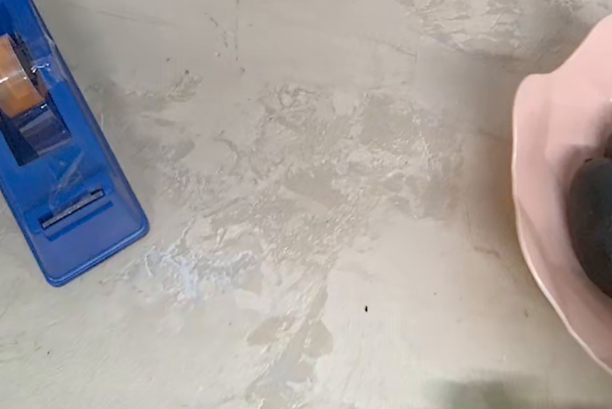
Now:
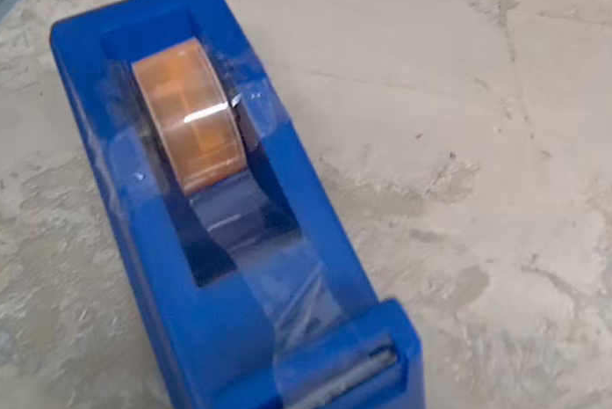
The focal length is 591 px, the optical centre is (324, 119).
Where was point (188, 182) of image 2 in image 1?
[10, 113]
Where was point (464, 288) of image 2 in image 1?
[180, 151]
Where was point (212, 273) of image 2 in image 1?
[26, 159]
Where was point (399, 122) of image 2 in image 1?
[156, 49]
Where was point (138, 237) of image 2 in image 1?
out of view
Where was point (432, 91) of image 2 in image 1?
[180, 26]
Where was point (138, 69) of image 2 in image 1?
out of view
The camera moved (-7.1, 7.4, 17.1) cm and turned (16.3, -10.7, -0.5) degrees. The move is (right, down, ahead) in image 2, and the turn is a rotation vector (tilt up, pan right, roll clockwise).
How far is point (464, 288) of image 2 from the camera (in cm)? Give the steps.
In image 1: (180, 151)
Lens distortion: small, but non-square pixels can throw off triangulation
Estimated depth ≈ 20.4 cm
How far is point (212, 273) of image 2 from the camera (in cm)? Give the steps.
In image 1: (26, 159)
Lens distortion: small, but non-square pixels can throw off triangulation
Estimated depth ≈ 15.1 cm
